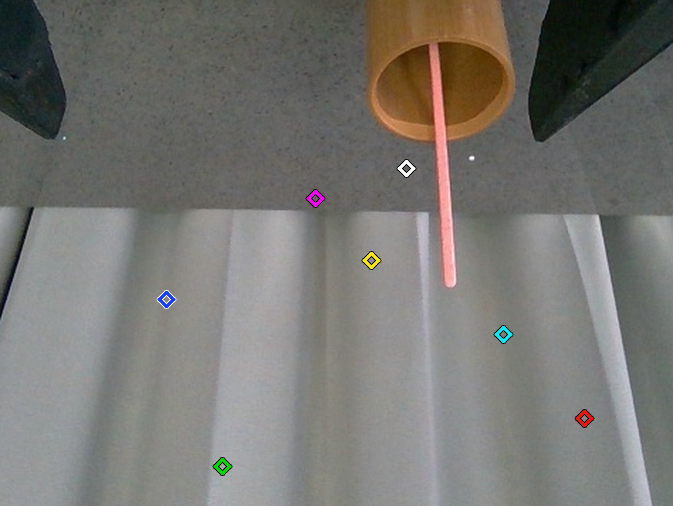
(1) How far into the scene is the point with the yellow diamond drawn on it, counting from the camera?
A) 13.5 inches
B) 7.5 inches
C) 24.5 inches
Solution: C)
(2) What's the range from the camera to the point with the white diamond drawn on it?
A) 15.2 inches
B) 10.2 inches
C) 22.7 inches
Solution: C)
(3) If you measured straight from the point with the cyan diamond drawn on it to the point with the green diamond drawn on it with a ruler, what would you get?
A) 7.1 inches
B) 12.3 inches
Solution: B)
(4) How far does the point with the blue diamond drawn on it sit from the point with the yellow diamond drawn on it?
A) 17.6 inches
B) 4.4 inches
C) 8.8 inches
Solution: C)
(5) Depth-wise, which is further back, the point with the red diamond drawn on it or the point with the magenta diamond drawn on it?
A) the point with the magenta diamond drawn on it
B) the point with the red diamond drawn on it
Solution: A)
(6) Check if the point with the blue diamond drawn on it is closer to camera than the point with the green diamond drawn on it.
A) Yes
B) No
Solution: B)
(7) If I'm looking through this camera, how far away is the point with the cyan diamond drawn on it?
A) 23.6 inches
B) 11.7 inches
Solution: A)
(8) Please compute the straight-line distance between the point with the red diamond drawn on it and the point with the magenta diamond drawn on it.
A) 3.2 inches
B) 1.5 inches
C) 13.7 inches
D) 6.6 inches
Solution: C)
